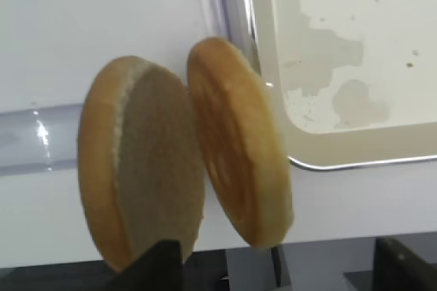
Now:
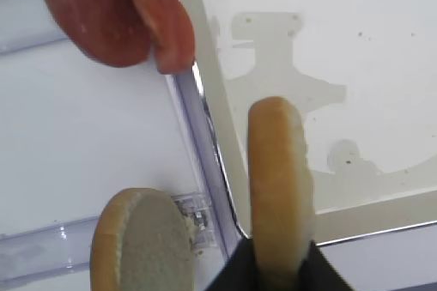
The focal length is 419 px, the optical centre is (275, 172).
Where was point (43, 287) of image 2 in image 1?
[15, 186]
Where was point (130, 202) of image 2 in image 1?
[135, 69]
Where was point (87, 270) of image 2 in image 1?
[70, 168]
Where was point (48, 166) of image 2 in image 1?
[26, 28]
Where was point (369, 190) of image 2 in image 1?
[429, 105]
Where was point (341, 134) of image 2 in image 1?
[409, 26]
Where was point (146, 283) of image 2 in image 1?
[150, 181]
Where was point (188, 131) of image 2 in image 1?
[212, 0]
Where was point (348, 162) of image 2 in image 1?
[410, 66]
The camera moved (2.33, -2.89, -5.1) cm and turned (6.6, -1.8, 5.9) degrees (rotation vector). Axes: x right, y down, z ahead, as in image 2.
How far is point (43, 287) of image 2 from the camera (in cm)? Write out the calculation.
Match in image 1: (15, 186)
Lens distortion: small
Without the rotation = (15, 186) rotated by (-6.6, 1.8, -5.9) degrees = (35, 260)
Shift in y = 260 - 287 = -27 px
Pixels from centre = 260 - 172 = 88 px
Depth = (focal length * move down - pixels from centre * move ahead) / shift = (419 * (-2.89) - 88 * (-5.1)) / (-27) = (-1210.91 - (-448.8)) / (-27) = -762.11 / (-27) = 28.2 cm
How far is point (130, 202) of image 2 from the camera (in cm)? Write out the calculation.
Match in image 1: (135, 69)
Lens distortion: small
Without the rotation = (135, 69) rotated by (-6.6, 1.8, -5.9) degrees = (145, 133)
Shift in y = 133 - 202 = -69 px
Pixels from centre = 133 - 172 = -39 px
Depth = (focal length * move down - pixels from centre * move ahead) / shift = (419 * (-2.89) - (-39) * (-5.1)) / (-69) = (-1210.91 - 198.9) / (-69) = -1409.81 / (-69) = 20.4 cm
